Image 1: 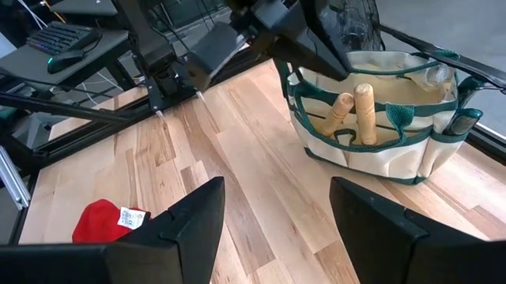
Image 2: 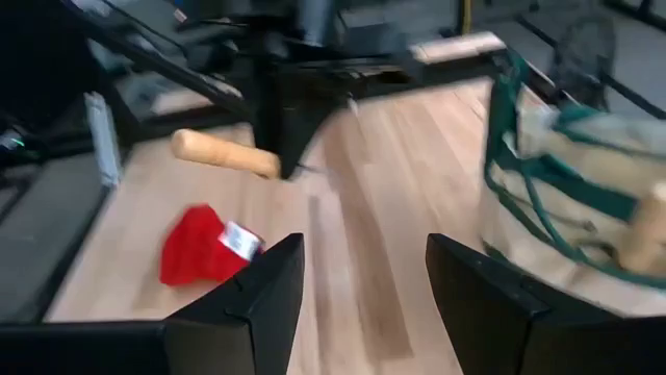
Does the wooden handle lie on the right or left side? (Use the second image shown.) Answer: left
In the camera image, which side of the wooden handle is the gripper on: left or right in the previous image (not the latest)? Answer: left
